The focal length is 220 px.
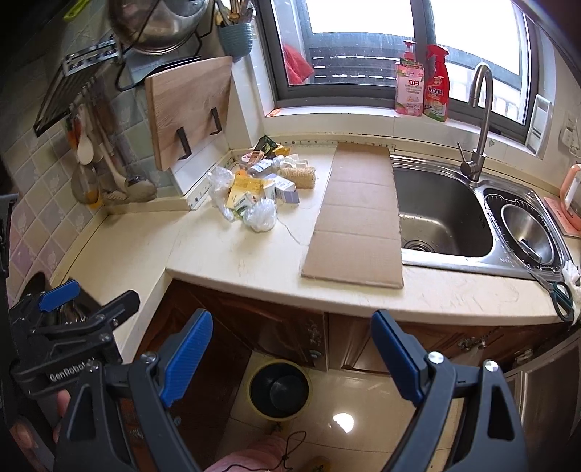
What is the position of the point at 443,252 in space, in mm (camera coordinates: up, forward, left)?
(-8, 565, -464)

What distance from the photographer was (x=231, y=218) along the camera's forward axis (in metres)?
0.476

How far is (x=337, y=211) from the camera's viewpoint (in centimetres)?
43.7

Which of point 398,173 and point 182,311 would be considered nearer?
point 182,311

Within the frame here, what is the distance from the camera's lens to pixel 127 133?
388mm

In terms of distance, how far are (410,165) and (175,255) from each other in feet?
2.199

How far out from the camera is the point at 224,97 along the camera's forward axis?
0.507 m

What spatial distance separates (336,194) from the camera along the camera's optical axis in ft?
1.558

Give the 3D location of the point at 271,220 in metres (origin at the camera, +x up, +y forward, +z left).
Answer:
(0.055, 0.428, 0.037)

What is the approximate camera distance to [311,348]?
1.861 ft

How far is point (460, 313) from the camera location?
263 mm

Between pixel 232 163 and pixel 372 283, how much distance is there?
59.1 cm

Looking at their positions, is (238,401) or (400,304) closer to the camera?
(400,304)

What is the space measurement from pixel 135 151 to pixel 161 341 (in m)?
0.479

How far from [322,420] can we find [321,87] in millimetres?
1313

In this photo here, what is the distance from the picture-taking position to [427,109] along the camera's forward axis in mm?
520

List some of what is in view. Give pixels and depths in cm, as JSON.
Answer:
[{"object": "steel sink", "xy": [441, 214], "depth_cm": 60.0}, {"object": "flat cardboard sheet", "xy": [358, 214], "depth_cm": 42.2}, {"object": "cutting board", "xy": [189, 108], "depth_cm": 39.3}, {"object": "black liner", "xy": [278, 389], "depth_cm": 86.2}]

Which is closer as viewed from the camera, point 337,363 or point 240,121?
point 240,121
